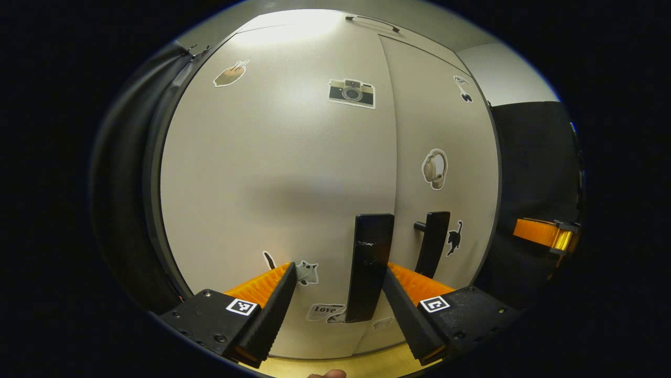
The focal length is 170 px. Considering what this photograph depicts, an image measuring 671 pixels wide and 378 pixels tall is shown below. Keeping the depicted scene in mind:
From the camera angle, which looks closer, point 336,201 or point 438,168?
point 336,201

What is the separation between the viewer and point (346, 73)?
0.139m

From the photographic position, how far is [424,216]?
167 mm

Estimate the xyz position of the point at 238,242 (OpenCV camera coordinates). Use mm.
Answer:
(-89, 52, 128)

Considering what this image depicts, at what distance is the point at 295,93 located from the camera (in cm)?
13.1

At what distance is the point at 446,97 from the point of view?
0.172 m

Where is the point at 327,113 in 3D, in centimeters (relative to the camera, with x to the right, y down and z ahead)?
(-0.8, -8.2, 13.8)

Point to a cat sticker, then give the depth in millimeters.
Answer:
(454,238), 183 millimeters

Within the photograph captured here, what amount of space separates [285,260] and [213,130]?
155 mm

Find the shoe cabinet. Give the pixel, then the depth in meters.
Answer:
(294,173), 0.135 meters

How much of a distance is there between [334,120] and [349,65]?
0.093 metres

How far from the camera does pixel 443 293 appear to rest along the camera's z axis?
73 millimetres

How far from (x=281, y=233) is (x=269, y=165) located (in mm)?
67

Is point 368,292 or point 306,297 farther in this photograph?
point 306,297

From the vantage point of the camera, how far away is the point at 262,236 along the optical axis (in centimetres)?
13.2

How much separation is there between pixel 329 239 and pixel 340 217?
0.025 meters

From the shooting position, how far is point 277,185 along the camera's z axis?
13.3 centimetres

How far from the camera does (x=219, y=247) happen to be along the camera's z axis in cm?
12.4

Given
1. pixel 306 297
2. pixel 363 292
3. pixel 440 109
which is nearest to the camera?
pixel 363 292
